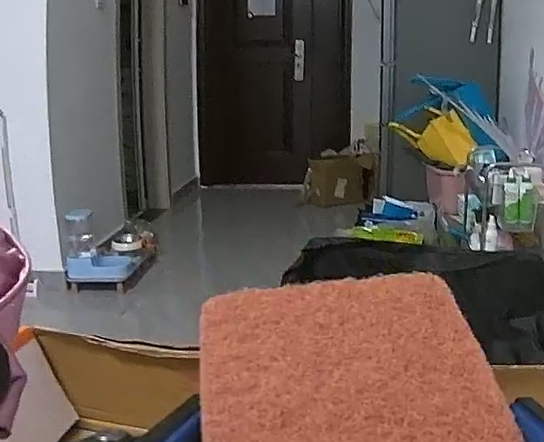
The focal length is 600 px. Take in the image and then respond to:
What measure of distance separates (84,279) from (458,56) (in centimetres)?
204.3

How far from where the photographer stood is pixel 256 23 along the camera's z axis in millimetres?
4506

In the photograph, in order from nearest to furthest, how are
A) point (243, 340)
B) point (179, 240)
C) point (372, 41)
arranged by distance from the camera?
point (243, 340), point (179, 240), point (372, 41)

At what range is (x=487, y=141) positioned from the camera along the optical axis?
225.4 cm

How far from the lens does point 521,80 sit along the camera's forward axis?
7.393 feet

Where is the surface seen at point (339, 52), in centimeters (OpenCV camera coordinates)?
(49.1, -129.1, 448.7)

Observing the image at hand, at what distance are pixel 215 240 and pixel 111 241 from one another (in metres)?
0.671

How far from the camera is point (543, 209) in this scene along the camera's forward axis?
1.701m

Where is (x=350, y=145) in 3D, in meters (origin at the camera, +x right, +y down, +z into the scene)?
(0.601, -0.587, 4.669)

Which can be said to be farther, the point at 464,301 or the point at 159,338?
the point at 159,338

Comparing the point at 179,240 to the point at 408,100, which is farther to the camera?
the point at 179,240

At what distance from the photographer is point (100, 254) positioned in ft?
9.267

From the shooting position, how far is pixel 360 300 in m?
0.149

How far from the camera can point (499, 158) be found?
2034 millimetres

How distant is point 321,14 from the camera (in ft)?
14.533

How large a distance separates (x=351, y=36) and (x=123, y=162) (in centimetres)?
204.1

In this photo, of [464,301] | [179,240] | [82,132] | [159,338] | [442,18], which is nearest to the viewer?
[464,301]

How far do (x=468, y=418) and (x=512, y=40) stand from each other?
2.626 meters

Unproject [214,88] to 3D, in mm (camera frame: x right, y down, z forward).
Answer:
(-464, -1039, 4672)

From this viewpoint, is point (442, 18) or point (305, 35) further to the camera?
point (305, 35)

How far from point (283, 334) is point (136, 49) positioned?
3.756 metres

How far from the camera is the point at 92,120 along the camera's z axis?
3036 mm

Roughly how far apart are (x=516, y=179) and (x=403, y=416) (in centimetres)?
167.3
